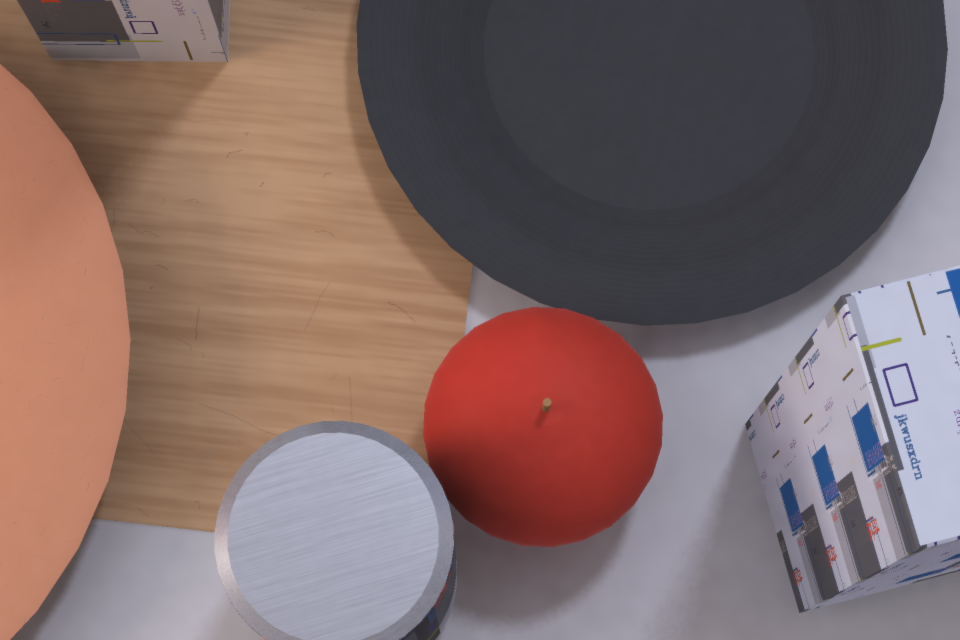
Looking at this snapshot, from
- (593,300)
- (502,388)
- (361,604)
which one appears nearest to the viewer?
(361,604)

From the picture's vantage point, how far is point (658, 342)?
2.418 ft

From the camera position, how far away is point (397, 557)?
0.599m

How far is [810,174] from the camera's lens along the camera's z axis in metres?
0.739

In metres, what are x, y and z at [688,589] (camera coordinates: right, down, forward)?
(0.068, 0.089, 0.720)

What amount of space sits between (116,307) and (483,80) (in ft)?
0.483

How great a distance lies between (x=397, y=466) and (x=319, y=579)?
0.123 ft

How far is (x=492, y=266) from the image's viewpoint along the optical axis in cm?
72.3

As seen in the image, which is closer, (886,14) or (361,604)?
(361,604)

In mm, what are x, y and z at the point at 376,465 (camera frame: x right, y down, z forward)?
(-29, 40, 604)

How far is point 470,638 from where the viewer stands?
0.716 m

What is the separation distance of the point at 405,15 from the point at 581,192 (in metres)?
0.085

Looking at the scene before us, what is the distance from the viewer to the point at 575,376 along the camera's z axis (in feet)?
2.180

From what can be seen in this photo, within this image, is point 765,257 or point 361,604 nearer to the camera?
point 361,604

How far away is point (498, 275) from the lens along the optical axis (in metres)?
0.723

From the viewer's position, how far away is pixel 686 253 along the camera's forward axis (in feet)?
2.400

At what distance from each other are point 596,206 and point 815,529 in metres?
0.148
